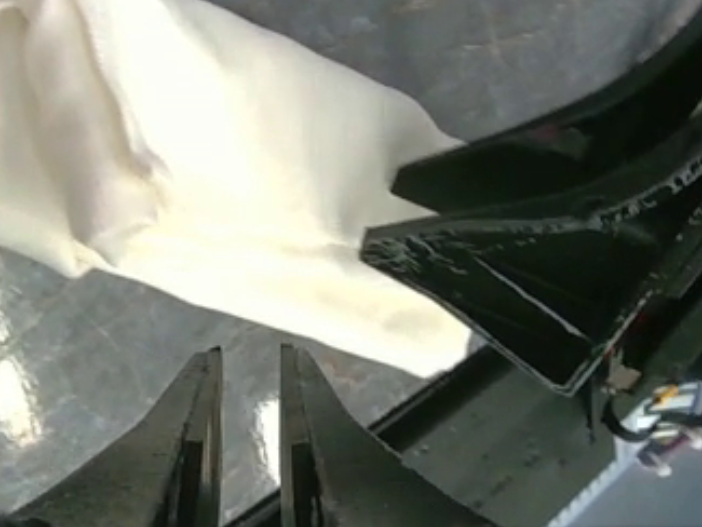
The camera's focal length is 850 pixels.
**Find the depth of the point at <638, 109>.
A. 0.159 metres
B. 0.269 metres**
B

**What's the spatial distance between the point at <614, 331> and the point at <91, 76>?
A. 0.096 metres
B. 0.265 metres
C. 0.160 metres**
C

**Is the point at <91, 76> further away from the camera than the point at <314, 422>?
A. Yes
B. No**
A

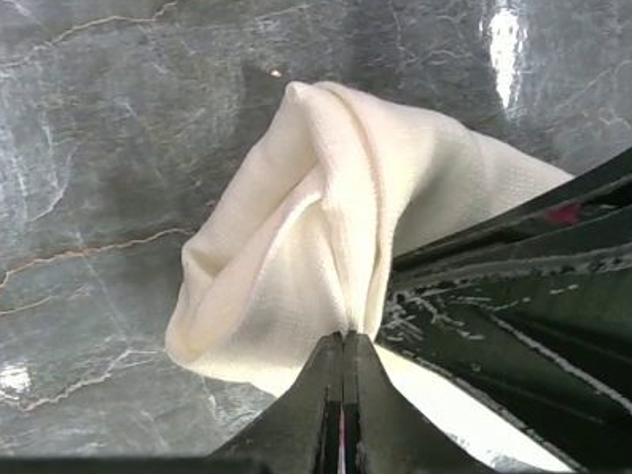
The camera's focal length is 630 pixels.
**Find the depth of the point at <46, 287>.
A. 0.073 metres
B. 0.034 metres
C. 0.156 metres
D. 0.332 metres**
C

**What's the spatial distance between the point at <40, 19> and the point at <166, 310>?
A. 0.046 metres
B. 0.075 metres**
B

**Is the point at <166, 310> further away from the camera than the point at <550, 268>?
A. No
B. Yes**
B

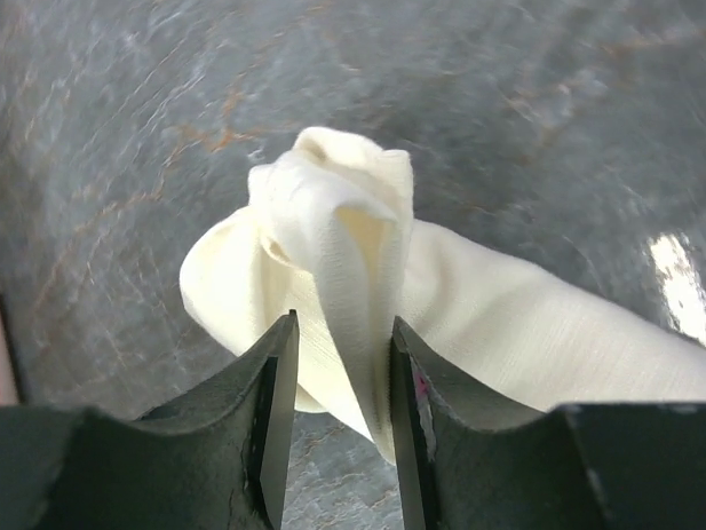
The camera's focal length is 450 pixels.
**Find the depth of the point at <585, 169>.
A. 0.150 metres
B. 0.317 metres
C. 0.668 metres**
A

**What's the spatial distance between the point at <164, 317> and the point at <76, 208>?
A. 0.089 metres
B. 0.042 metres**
A

